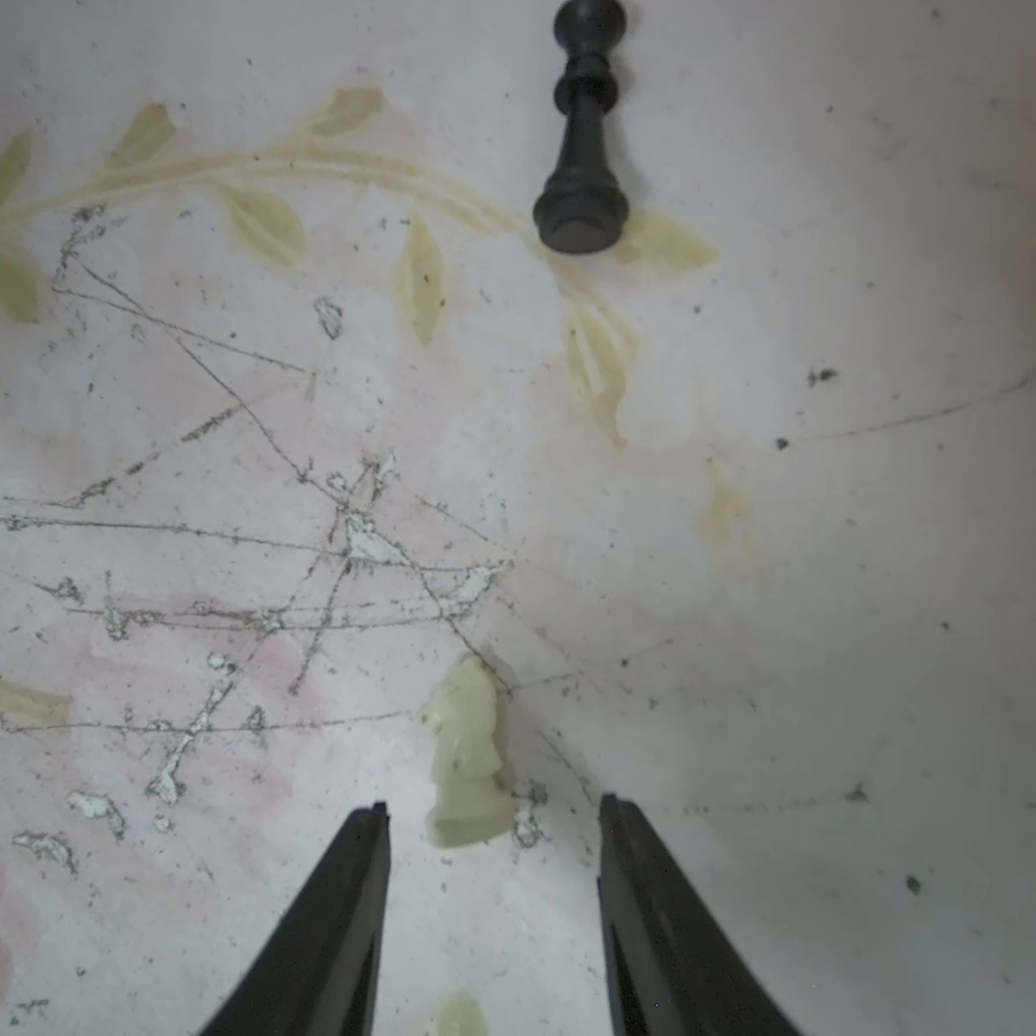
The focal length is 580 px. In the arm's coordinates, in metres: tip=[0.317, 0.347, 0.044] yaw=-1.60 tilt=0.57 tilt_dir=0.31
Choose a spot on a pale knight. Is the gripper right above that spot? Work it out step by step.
Pale knight: pixel (468, 763)
Spot straight below the gripper: (509, 788)
Error right in the image ~ -0.008 m
Error up in the image ~ 0.004 m
Image right, in the arm's axes = (cos(yaw), sin(yaw)) = (cos(-1.60), sin(-1.60)) = (-0.029, -1.000)
Image up, in the arm's axes = (-sin(yaw), cos(yaw)) = (1.000, -0.029)
Move = error right * image right + error up * image up = -0.008 * (-0.029, -1.000) + 0.004 * (1.000, -0.029) = (0.004, 0.008) m
Goal = tip + move = (0.317, 0.347) + (0.004, 0.008) = (0.321, 0.355) m
Length of the move = sqrt(0.004**2 + 0.008**2) = 0.009 m
Lined up (within 0.02 m)? 0.009 < 0.02, so yes
